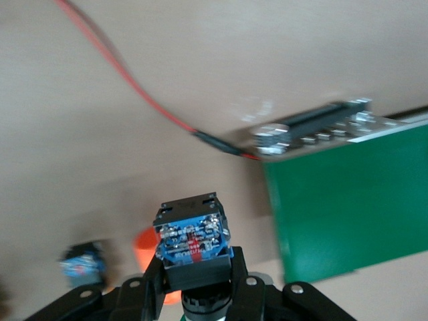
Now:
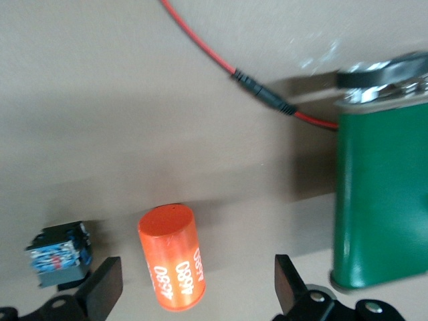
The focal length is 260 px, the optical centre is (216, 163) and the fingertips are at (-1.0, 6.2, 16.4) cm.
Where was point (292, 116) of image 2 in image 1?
[241, 156]
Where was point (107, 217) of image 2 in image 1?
[114, 236]
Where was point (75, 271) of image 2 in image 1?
[95, 276]
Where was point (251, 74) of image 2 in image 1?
[206, 130]
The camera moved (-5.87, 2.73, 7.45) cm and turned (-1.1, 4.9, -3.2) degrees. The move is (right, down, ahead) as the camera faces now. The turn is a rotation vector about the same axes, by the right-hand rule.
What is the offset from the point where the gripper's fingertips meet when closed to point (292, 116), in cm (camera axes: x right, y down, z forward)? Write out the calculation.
Match in image 1: (241, 156)
Lens distortion: small
Without the rotation = (241, 156) rotated by (1.1, -4.9, 3.2) degrees = (219, 152)
Parallax in x = 219 - 292 = -73 px
Pixels from centre = 219 - 216 = 3 px
Depth = (focal length * move right - pixels from centre * move ahead) / parallax = (260 * (-5.87) - 3 * 7.45) / (-73) = (-1526.2 - 22.35) / (-73) = -1548.55 / (-73) = 21.2 cm
Right of the camera = (x - centre x) * depth / focal length = (292 - 216) * 21.2 / 260 = 6.2 cm
Down from the camera = (y - centre y) * depth / focal length = (116 - 163) * 21.2 / 260 = -3.8 cm
From the fingertips = (right, down, depth) - fingertips = (6.2, -3.8, 21.2) - (-1.0, 6.2, 16.4) = (7.2, -10.0, 4.8) cm
Between the fingers? no
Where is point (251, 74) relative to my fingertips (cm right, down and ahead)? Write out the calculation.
Match in image 1: (206, 130)
Lens distortion: small
Without the rotation = (206, 130) rotated by (1.1, -4.9, 3.2) degrees = (186, 124)
Parallax in x = 186 - 251 = -65 px
Pixels from centre = 186 - 216 = -30 px
Depth = (focal length * move right - pixels from centre * move ahead) / parallax = (260 * (-5.87) - (-30) * 7.45) / (-65) = (-1526.2 - (-223.5)) / (-65) = -1302.7 / (-65) = 20.0 cm
Right of the camera = (x - centre x) * depth / focal length = (251 - 216) * 20.0 / 260 = 2.7 cm
Down from the camera = (y - centre y) * depth / focal length = (74 - 163) * 20.0 / 260 = -6.8 cm
From the fingertips = (right, down, depth) - fingertips = (2.7, -6.8, 20.0) - (-1.0, 6.2, 16.4) = (3.7, -13.0, 3.6) cm
Between the fingers? no
